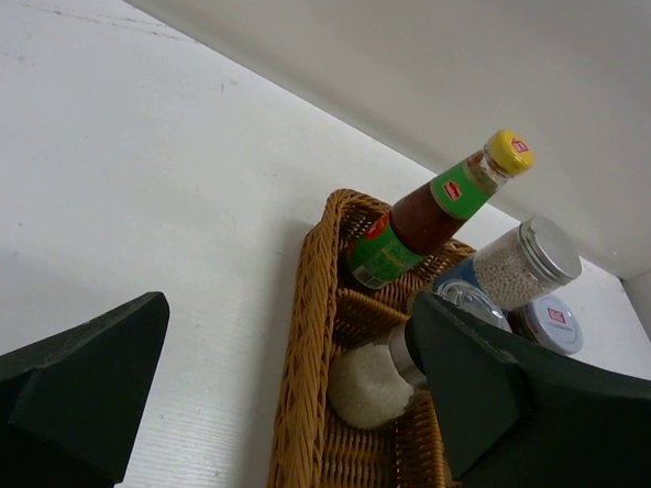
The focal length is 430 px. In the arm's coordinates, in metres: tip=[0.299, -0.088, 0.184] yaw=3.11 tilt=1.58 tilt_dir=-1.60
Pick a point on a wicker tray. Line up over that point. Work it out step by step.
Wicker tray: pixel (330, 465)
Going straight down, the gripper lands at: (152, 437)
Offset right in the picture ≈ 0.124 m
Offset up in the picture ≈ -0.002 m
Picture right, in the arm's axes = (cos(yaw), sin(yaw)) = (cos(3.11), sin(3.11)) = (-1.000, 0.032)
Picture up, in the arm's axes = (-sin(yaw), cos(yaw)) = (-0.032, -1.000)
Move = offset right × picture right + offset up × picture up = 0.124 × (-1.000, 0.032) + (-0.002) × (-0.032, -1.000) = (-0.124, 0.006) m
Target = tip + move = (0.299, -0.088) + (-0.124, 0.006) = (0.175, -0.082) m
Distance to move = √((-0.124)² + 0.006²) = 0.124 m
Lined up to begin with (within 0.02 m)? 0.124 ≥ 0.02, so no
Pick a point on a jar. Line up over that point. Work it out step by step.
Jar: pixel (533, 259)
Going straight down, the gripper lands at: (152, 437)
Offset right in the picture ≈ 0.219 m
Offset up in the picture ≈ 0.121 m
Picture right, in the arm's axes = (cos(yaw), sin(yaw)) = (cos(3.11), sin(3.11)) = (-1.000, 0.032)
Picture up, in the arm's axes = (-sin(yaw), cos(yaw)) = (-0.032, -1.000)
Move = offset right × picture right + offset up × picture up = 0.219 × (-1.000, 0.032) + 0.121 × (-0.032, -1.000) = (-0.223, -0.114) m
Target = tip + move = (0.299, -0.088) + (-0.223, -0.114) = (0.076, -0.202) m
Distance to move = √((-0.223)² + (-0.114)²) = 0.250 m
Lined up to begin with (within 0.02 m)? 0.250 ≥ 0.02, so no
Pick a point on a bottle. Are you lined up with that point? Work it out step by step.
Bottle: pixel (426, 218)
Going straight down, the gripper lands at: (152, 437)
Offset right in the picture ≈ 0.142 m
Offset up in the picture ≈ 0.152 m
Picture right, in the arm's axes = (cos(yaw), sin(yaw)) = (cos(3.11), sin(3.11)) = (-1.000, 0.032)
Picture up, in the arm's axes = (-sin(yaw), cos(yaw)) = (-0.032, -1.000)
Move = offset right × picture right + offset up × picture up = 0.142 × (-1.000, 0.032) + 0.152 × (-0.032, -1.000) = (-0.147, -0.147) m
Target = tip + move = (0.299, -0.088) + (-0.147, -0.147) = (0.152, -0.235) m
Distance to move = √((-0.147)² + (-0.147)²) = 0.208 m
Lined up (within 0.02 m)? 0.208 ≥ 0.02, so no
